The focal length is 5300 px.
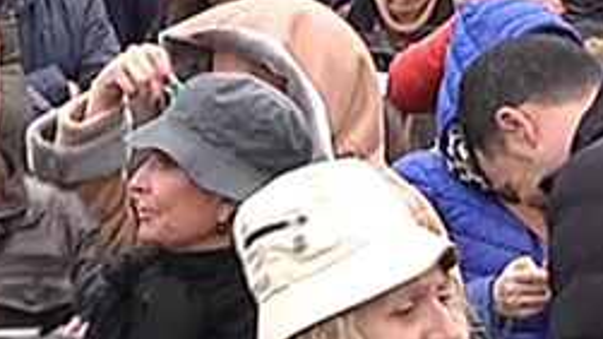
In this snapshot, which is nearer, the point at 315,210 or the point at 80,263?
the point at 315,210

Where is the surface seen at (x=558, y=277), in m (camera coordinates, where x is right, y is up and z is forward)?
(0.46, -0.19, 9.45)

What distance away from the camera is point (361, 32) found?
15111 mm

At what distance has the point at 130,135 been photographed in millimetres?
8990

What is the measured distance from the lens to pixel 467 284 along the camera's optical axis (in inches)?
402

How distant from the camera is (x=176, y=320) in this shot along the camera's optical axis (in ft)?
27.6

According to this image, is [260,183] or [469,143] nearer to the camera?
[260,183]

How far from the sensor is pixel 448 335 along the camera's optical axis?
7.36 meters

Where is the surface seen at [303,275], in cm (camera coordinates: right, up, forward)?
(0, -15, 729)

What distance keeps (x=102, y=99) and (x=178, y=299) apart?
173 centimetres

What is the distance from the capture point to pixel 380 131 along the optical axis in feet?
38.2

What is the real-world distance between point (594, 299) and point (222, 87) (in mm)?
878

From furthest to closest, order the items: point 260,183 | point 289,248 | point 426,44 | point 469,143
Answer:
1. point 426,44
2. point 469,143
3. point 260,183
4. point 289,248

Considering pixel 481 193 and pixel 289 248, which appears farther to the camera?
pixel 481 193

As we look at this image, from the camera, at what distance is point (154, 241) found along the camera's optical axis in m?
8.75

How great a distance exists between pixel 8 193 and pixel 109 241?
266 millimetres

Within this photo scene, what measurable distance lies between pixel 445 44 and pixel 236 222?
217 inches

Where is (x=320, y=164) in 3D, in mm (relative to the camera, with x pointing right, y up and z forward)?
(28, 7, 7744)

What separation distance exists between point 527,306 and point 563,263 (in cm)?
58

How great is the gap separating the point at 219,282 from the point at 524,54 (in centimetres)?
180

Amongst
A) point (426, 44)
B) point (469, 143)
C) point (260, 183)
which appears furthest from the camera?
point (426, 44)

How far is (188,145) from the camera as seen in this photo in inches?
343

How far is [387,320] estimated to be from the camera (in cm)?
729
